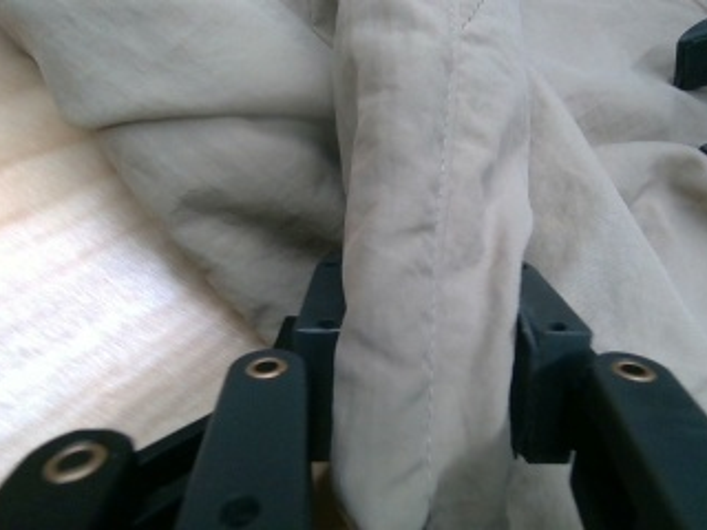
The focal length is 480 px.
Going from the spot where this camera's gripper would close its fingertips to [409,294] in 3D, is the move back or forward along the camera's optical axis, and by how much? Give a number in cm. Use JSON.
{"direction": "back", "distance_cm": 3.7}

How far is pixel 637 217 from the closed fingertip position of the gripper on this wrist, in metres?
0.081

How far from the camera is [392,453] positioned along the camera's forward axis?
2.83 inches

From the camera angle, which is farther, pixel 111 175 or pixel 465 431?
pixel 111 175

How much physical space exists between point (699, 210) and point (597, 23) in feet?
0.284

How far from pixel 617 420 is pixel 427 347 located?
0.090ft

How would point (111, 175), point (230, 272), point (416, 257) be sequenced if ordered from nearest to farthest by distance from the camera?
1. point (416, 257)
2. point (230, 272)
3. point (111, 175)

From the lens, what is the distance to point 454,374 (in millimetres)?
75

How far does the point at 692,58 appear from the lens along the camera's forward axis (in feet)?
0.546

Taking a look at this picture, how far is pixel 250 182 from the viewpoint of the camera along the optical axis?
102 millimetres

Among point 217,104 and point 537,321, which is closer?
point 537,321

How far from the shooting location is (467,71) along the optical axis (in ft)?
0.278

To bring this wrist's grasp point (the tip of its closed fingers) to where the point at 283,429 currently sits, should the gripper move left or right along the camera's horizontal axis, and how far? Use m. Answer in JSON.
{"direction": "left", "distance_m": 0.023}

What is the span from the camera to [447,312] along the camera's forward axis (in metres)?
0.077

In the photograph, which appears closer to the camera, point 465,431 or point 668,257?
point 465,431

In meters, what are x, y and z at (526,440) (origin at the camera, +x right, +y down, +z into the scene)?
(0.028, 0.029, 0.077)

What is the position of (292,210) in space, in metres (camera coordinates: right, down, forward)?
(-0.013, -0.012, 0.106)

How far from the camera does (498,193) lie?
85 millimetres

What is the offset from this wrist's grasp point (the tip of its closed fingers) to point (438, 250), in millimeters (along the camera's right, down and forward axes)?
(-1, -10, -35)

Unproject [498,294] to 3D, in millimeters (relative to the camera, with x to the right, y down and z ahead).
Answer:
(24, 5, 80)

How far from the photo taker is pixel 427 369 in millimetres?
74

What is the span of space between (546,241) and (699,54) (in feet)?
0.389

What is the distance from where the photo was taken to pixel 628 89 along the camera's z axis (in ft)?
0.539

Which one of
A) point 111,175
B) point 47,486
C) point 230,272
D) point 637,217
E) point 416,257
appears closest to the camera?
point 47,486

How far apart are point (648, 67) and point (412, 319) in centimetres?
17.1

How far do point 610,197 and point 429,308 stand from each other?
0.070 metres

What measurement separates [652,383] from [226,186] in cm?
8.4
